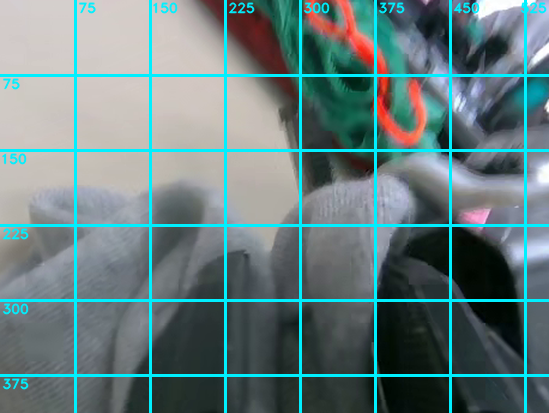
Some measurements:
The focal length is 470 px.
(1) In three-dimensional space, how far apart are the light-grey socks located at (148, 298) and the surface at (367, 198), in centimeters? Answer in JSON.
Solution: {"result_cm": 4.7}
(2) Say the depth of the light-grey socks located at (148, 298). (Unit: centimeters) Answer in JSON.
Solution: {"result_cm": 9.4}
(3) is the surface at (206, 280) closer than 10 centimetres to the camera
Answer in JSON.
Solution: {"result": true}
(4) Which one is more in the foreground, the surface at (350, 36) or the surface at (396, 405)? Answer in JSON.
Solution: {"result": "surface at (396, 405)"}
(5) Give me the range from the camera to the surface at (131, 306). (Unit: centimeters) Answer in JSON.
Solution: {"result_cm": 9.3}
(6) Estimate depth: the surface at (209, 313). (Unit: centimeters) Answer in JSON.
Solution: {"result_cm": 6.8}
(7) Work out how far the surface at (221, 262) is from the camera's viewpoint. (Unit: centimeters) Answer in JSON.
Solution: {"result_cm": 8.4}
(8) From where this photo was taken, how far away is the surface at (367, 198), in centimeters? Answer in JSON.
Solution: {"result_cm": 8.6}
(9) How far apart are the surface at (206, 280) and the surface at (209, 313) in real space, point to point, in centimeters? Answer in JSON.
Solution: {"result_cm": 1.0}
